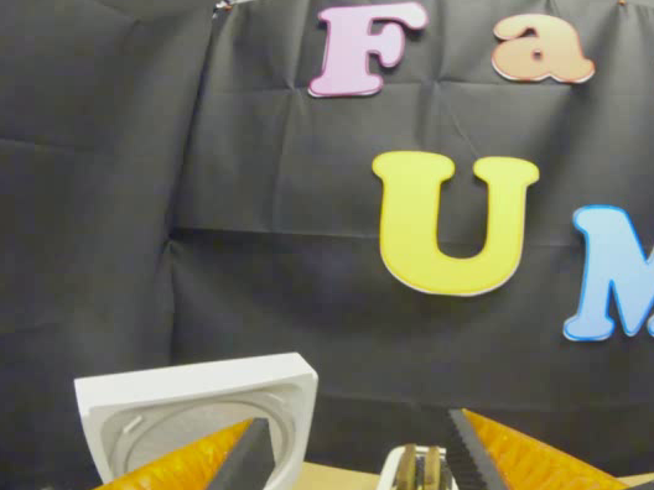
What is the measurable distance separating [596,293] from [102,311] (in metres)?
1.111

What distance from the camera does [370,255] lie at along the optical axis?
2.926ft

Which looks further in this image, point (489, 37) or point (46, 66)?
point (489, 37)

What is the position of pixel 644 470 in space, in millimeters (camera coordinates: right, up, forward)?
(810, -670, 604)

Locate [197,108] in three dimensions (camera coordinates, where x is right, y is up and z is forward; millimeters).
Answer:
(-398, 470, 1095)

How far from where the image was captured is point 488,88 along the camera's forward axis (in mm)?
826

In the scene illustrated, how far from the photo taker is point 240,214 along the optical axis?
1.031 m

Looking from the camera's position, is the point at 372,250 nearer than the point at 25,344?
No

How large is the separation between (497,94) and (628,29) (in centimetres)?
50.9

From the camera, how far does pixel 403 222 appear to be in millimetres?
864

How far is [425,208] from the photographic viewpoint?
0.844 m

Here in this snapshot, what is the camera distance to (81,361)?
0.709 meters

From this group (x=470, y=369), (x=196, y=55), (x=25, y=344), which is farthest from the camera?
(x=196, y=55)

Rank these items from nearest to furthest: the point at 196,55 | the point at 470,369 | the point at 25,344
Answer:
1. the point at 25,344
2. the point at 470,369
3. the point at 196,55

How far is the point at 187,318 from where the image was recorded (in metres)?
1.047

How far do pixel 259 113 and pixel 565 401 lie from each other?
115.2cm

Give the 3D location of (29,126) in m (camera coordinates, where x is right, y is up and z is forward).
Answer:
(-0.601, 0.268, 0.593)

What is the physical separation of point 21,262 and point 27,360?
0.716ft

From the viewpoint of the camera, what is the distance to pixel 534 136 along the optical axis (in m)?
0.797

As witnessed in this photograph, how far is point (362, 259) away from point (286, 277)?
0.196m

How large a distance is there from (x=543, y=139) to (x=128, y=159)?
3.241 feet

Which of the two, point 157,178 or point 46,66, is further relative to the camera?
point 157,178

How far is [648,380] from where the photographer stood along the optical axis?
65.7cm
